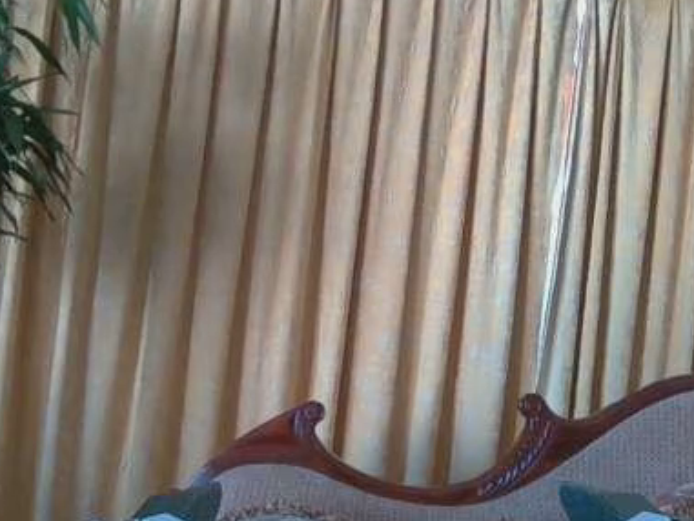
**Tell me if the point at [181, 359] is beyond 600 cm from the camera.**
no

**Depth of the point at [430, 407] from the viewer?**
~231 cm

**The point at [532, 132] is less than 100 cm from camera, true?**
no

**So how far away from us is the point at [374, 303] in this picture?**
~233 cm

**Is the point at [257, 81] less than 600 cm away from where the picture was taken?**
yes

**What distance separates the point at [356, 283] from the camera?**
~235 cm

